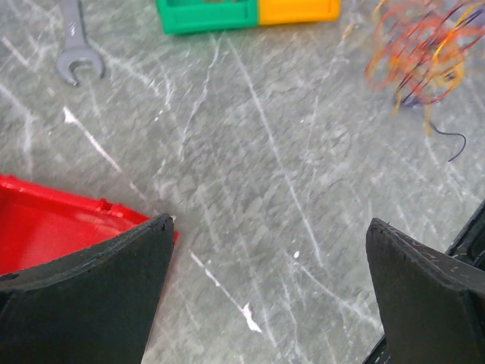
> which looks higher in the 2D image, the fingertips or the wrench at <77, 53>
the wrench at <77, 53>
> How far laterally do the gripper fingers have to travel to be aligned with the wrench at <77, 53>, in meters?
left 0.236 m
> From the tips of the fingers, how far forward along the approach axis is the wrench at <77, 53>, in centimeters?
approximately 27.3 cm
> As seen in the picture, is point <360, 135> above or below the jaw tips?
above
